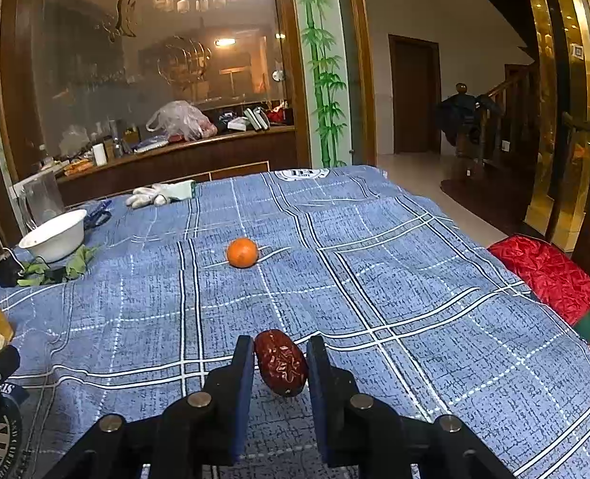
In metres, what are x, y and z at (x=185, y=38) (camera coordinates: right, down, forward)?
(-0.396, -0.784, 0.878)

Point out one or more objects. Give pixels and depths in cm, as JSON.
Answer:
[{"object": "wrinkled red date", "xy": [282, 363], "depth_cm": 10.9}]

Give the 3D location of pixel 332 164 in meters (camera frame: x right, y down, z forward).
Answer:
(0.156, -0.314, 1.195)

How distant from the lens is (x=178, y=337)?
9.19 inches

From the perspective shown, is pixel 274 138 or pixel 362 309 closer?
pixel 362 309

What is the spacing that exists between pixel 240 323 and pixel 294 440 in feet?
0.40

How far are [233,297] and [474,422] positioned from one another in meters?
0.24

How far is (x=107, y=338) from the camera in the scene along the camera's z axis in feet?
0.75

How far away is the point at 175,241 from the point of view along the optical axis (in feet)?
1.33

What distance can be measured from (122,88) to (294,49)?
2.231ft

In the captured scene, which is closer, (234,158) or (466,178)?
(234,158)

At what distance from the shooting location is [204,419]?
0.06 m

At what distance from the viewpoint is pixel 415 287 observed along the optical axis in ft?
0.84

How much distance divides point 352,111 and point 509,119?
8.868 feet

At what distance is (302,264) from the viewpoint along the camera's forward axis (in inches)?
12.62

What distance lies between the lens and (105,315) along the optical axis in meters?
0.25

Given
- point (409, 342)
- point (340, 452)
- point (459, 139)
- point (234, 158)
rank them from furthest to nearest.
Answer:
point (459, 139) > point (234, 158) > point (409, 342) > point (340, 452)

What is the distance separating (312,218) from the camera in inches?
15.51
